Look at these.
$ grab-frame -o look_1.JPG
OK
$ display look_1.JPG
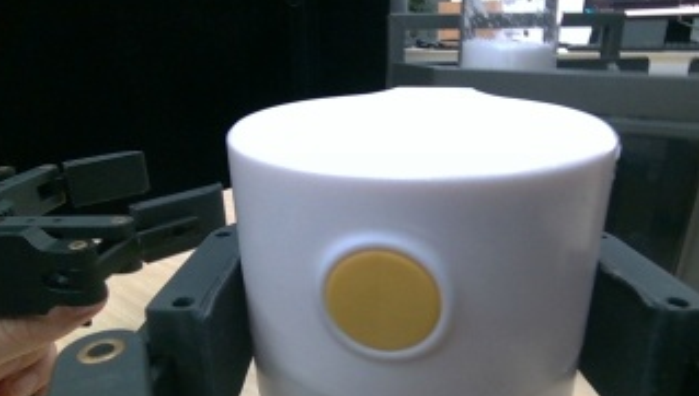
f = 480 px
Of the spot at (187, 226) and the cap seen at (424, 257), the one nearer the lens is the cap seen at (424, 257).
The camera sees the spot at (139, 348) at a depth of 6.6 cm.
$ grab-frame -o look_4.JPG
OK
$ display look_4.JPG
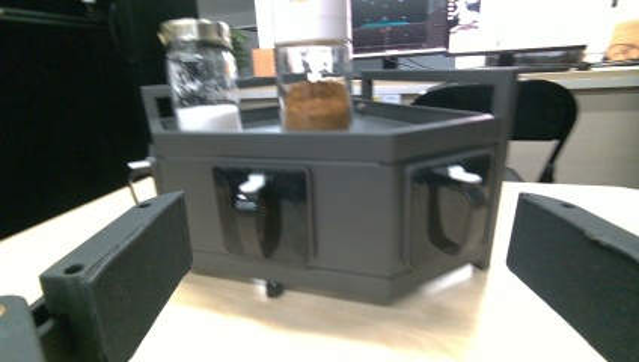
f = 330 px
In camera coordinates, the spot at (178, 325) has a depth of 22.4 cm.
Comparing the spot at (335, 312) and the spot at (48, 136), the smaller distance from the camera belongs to the spot at (335, 312).
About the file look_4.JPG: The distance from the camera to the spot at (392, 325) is 21.5 cm.
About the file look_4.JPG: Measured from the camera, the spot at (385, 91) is 158.6 cm away.
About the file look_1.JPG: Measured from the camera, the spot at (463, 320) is 6.1 cm away.
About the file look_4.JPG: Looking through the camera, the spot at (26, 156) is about 116.0 cm away.
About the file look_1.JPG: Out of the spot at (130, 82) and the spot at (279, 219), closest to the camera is the spot at (279, 219).
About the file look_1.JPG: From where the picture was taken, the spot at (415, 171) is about 5.7 cm away.
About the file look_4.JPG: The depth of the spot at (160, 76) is 137.8 cm.
